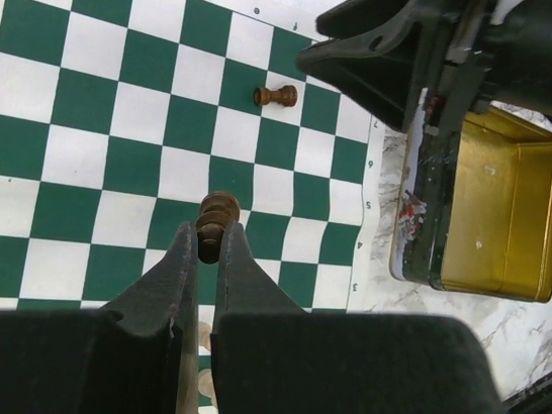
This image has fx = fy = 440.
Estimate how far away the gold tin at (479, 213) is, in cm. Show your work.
Physical size: about 18.6 cm
Edge pixels: (469, 292), (493, 109)
Size in pixels = sqrt((493 - 469)^2 + (292 - 109)^2) = 185 px
Distance = focal length * physical size / size in pixels = 440 * 18.6 / 185 = 44.2 cm
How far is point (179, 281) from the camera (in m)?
0.093
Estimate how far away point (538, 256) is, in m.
0.447
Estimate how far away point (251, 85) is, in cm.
33.8
